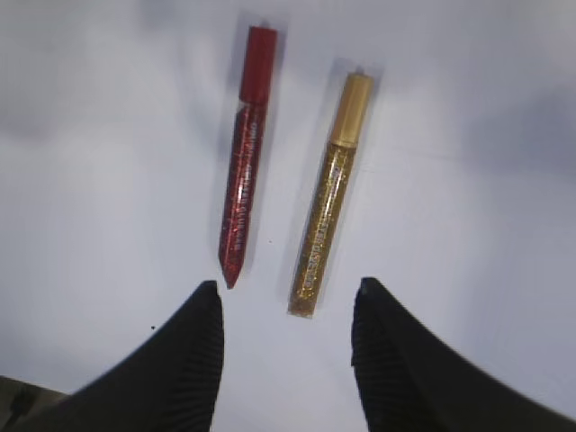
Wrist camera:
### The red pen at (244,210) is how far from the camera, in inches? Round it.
I'd estimate 9 inches.

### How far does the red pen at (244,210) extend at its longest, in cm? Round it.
I make the red pen at (244,210) about 13 centimeters.

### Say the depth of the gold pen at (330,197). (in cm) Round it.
About 21 centimeters.

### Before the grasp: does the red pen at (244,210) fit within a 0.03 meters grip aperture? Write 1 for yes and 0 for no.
1

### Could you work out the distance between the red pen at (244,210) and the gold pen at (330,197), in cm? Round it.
Just about 4 centimeters.

